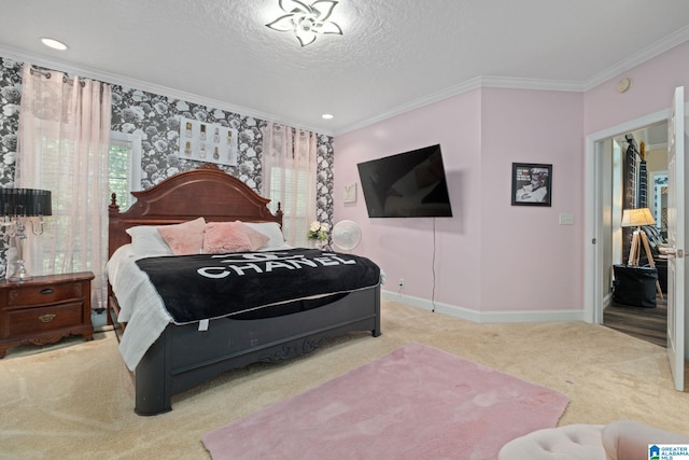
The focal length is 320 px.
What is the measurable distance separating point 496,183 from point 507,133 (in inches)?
23.2

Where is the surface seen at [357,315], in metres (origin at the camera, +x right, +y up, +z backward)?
(0.12, -0.78, -2.94)

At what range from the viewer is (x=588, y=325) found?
3492 mm

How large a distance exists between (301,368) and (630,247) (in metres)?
5.87

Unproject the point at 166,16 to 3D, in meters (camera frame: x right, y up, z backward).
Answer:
(-1.41, 1.69, -2.54)

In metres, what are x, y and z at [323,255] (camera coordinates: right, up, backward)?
(-0.21, -0.25, -3.13)

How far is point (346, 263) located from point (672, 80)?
323cm

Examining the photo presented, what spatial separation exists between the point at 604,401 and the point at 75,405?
3193 mm

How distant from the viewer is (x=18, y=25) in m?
2.65

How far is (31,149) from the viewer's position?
10.0 ft

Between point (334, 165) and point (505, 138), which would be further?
point (334, 165)

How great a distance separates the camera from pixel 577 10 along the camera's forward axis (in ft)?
7.91

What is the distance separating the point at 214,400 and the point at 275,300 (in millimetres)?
705

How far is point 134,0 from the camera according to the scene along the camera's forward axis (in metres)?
2.36

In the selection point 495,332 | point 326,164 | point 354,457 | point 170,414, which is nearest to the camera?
point 354,457

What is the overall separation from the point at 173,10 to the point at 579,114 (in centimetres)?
420

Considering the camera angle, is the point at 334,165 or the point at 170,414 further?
the point at 334,165

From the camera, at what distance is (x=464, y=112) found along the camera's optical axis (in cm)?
378

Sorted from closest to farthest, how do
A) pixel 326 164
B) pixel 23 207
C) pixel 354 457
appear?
pixel 354 457 → pixel 23 207 → pixel 326 164

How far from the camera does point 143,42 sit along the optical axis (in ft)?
9.51

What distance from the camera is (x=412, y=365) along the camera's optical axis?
2.44 metres

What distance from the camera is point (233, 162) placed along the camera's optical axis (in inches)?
175

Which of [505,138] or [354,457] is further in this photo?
[505,138]
